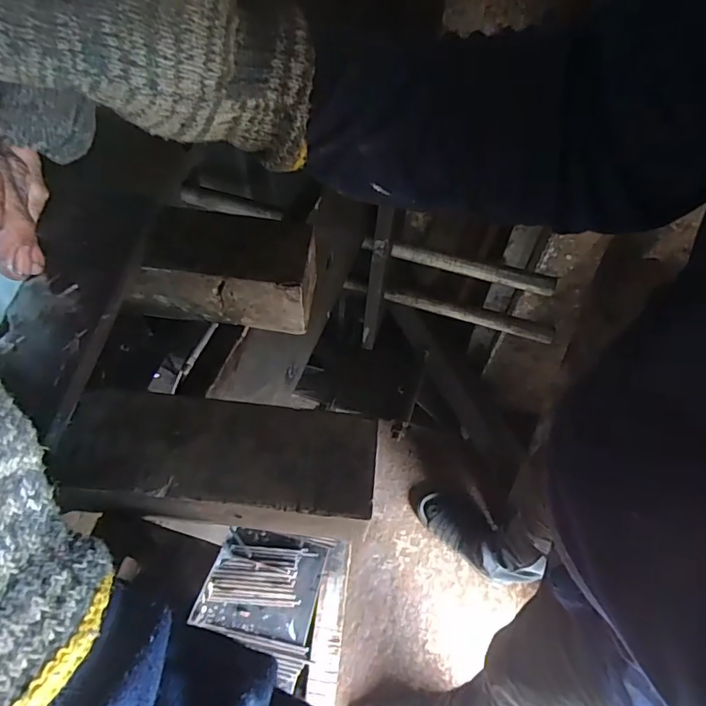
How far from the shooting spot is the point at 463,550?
114.9 cm

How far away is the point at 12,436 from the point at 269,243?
180 millimetres

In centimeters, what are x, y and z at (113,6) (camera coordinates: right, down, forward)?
(-8.7, -12.5, 18.1)

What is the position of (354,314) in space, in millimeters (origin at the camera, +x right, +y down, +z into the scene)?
(3, -77, 1009)

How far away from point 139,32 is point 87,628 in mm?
199

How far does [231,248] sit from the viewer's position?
0.289m

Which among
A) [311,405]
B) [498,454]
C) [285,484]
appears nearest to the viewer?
[285,484]

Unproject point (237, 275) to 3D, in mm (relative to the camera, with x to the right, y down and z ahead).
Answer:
(-64, -43, 277)

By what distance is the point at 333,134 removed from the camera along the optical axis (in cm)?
25.6

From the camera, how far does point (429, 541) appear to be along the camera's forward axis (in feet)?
3.901

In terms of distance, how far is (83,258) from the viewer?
0.272 metres

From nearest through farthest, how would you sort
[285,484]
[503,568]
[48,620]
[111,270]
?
[48,620], [285,484], [111,270], [503,568]

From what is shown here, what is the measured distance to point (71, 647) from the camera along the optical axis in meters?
0.127

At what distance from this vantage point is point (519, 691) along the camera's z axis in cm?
58.7

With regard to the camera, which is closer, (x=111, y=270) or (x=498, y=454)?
(x=111, y=270)

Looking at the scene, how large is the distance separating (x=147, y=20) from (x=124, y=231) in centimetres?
12.7

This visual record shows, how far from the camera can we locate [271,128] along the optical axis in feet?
0.786

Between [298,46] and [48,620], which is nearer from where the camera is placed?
[48,620]

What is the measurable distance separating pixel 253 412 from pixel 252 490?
3.7 centimetres

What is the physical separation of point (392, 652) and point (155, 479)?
1.051m

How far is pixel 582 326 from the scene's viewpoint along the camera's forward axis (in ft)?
2.712

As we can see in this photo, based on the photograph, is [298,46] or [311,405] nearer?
[298,46]

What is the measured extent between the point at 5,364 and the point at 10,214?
69mm
